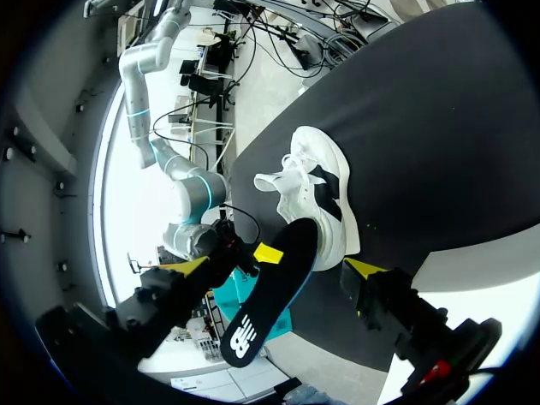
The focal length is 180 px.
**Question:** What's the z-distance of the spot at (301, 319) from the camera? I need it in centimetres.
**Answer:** Measured from the camera, the spot at (301, 319) is 45.4 centimetres away.

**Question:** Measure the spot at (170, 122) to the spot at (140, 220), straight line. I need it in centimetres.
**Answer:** Going straight from the spot at (170, 122) to the spot at (140, 220) covers 196.0 centimetres.

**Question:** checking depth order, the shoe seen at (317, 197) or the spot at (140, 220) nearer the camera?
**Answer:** Of the shoe seen at (317, 197) and the spot at (140, 220), the one in front from the camera's view is the shoe seen at (317, 197).

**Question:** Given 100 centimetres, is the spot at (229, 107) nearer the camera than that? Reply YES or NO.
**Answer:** NO

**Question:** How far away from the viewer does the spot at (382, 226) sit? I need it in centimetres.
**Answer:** The z-distance from the camera to the spot at (382, 226) is 26.2 centimetres.

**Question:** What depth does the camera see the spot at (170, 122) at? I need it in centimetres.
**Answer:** From the lens, the spot at (170, 122) is about 292.3 centimetres away.

